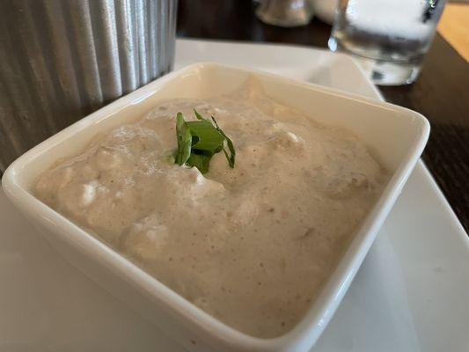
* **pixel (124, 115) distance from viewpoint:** 0.229 m.
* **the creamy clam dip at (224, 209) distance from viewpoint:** 0.189 m.
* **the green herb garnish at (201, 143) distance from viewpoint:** 0.205 m.
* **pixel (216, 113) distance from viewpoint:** 0.229 m.
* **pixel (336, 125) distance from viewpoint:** 0.238 m.
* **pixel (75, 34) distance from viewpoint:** 0.215 m.
